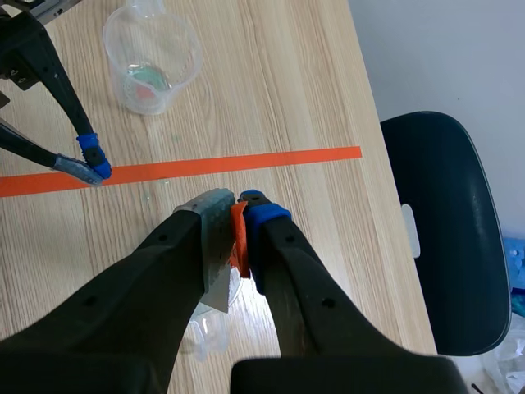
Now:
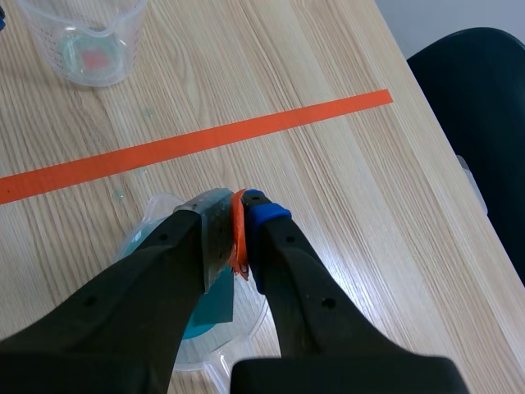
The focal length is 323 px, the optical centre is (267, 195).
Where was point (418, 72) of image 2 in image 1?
[388, 136]
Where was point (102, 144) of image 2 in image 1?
[141, 157]
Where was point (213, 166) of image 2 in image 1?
[216, 186]
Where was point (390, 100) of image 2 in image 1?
[360, 155]
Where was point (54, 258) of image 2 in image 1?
[96, 234]
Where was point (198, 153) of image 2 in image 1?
[208, 174]
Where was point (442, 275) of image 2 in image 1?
[368, 296]
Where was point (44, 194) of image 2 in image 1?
[96, 188]
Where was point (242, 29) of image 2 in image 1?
[258, 82]
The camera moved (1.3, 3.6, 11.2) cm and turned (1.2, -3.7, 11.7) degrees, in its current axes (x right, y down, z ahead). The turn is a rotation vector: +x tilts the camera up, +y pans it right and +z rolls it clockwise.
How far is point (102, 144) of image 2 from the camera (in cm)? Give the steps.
Match in image 1: (141, 157)
Lens distortion: small
Without the rotation = (141, 157) rotated by (-1.2, 3.7, -11.7) degrees = (160, 188)
Shift in x = 160 - 102 = 58 px
Pixels from centre = 160 - 267 = -107 px
Depth = (focal length · move right - pixels from centre · move ahead) / shift = (323 · 1.3 - (-107) · 11.2) / 58 = (419.9 - (-1198.4)) / 58 = 1618.3 / 58 = 27.9 cm
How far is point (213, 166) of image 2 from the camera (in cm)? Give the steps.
Match in image 1: (216, 186)
Lens distortion: small
Without the rotation = (216, 186) rotated by (-1.2, 3.7, -11.7) degrees = (237, 201)
Shift in y = 201 - 166 = 35 px
Pixels from centre = 201 - 195 = 6 px
Depth = (focal length · move down - pixels from centre · move ahead) / shift = (323 · 3.6 - 6 · 11.2) / 35 = (1162.8 - 67.2) / 35 = 1095.6 / 35 = 31.3 cm
